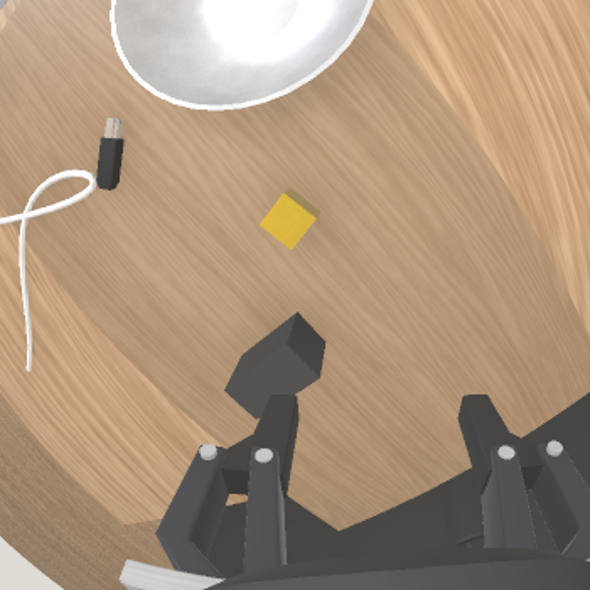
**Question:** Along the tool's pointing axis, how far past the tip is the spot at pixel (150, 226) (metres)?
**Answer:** Roughly 0.168 metres.

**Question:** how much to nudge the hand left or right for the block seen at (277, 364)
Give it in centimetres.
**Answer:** 5.8 centimetres to the left.

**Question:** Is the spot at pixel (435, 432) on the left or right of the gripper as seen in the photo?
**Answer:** Right.

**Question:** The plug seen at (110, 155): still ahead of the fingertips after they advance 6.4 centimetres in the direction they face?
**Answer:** Yep.

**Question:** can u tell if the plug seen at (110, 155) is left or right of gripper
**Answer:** Left.

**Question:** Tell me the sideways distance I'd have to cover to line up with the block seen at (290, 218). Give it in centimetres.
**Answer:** 4.7 centimetres to the left.

